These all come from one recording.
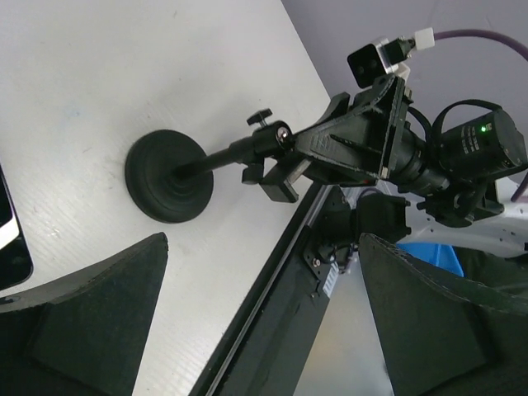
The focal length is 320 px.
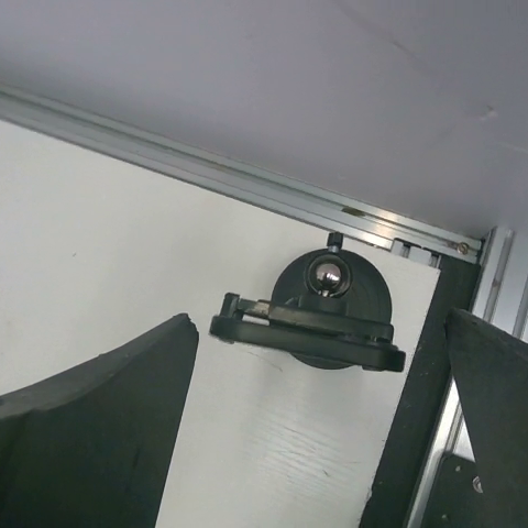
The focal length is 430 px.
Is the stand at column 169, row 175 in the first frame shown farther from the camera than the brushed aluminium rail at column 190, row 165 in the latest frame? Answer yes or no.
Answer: no
